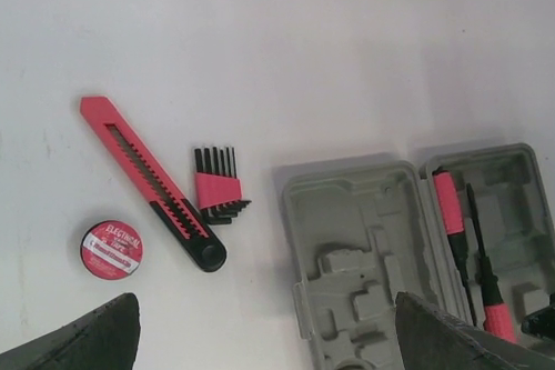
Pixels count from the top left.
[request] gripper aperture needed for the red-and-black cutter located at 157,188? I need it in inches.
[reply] The physical width of the red-and-black cutter located at 157,188 comes out to 0.9 in.
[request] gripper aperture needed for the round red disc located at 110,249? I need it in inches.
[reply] The physical width of the round red disc located at 110,249 comes out to 1.6 in.
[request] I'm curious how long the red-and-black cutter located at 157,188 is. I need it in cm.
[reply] The span of the red-and-black cutter located at 157,188 along its longest direction is 16.0 cm.
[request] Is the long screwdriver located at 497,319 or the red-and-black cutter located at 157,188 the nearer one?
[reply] Of the long screwdriver located at 497,319 and the red-and-black cutter located at 157,188, the camera is closer to the red-and-black cutter.
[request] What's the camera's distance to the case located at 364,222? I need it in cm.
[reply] The case located at 364,222 is at a depth of 35.8 cm.
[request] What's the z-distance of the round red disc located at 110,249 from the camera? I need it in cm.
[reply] The camera sees the round red disc located at 110,249 at a depth of 30.7 cm.
